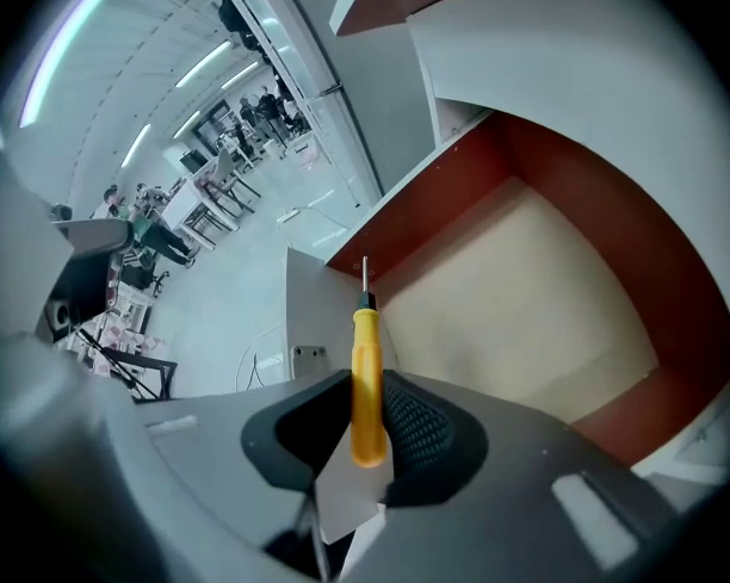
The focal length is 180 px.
| far object the surface at [462, 332] vs the surface at [410, 343] | the surface at [410, 343] |
| the surface at [425, 204] distance from viewpoint | 0.19m |
| distance between the surface at [425, 204] and the surface at [462, 332] | 0.16m |
| the surface at [321, 154] z distance from camera | 1.87m |
| the surface at [252, 137] z distance from camera | 3.16m |
| the surface at [247, 142] distance to camera | 3.21m |
| distance camera to the surface at [298, 237] | 1.29m |
| true distance the surface at [298, 237] to the surface at [247, 142] | 4.53m |
